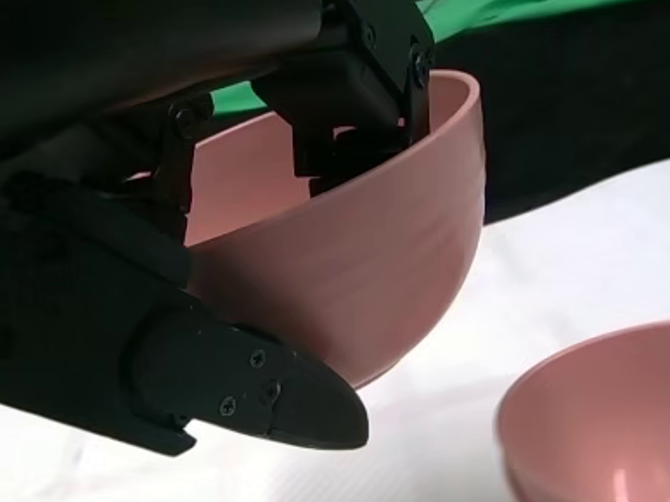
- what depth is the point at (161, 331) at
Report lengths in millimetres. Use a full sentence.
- Along the camera's viewing axis, the point at (161, 331) is 99 mm out.
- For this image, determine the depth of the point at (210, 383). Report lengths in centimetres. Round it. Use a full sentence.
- The point at (210, 383) sits 11 cm from the camera.
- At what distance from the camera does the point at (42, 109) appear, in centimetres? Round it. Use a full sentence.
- The z-distance from the camera to the point at (42, 109) is 6 cm.
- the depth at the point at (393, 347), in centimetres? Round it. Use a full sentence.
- From where the picture was taken, the point at (393, 347) is about 15 cm away.
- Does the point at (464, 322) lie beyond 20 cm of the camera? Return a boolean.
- true
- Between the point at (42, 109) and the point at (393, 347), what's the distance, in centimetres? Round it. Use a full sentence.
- From the point at (42, 109) to the point at (393, 347) it is 10 cm.
